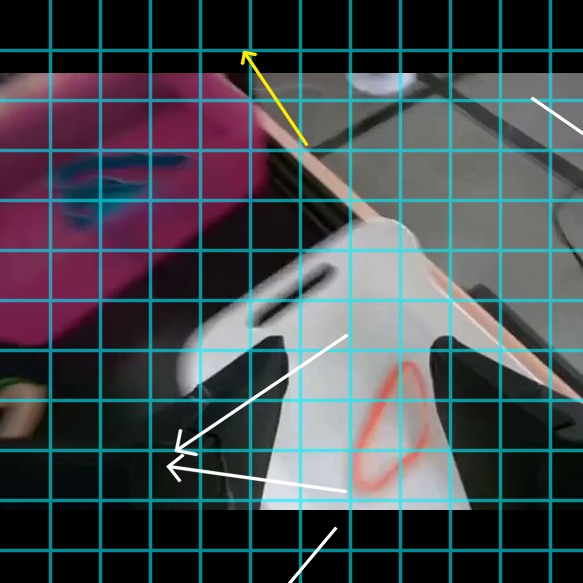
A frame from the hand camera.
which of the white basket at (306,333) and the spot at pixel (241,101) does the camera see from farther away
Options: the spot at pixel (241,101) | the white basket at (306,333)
the spot at pixel (241,101)
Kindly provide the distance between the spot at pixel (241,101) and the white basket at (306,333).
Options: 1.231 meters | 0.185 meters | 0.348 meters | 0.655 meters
0.185 meters
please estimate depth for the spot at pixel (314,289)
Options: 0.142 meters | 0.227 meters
0.227 meters
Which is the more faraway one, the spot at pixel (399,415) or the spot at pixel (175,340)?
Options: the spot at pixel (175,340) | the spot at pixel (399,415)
the spot at pixel (175,340)
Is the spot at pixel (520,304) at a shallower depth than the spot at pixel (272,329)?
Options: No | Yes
No
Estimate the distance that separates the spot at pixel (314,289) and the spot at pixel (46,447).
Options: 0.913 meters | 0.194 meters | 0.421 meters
0.194 meters
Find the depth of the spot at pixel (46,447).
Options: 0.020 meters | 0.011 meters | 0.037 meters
0.037 meters
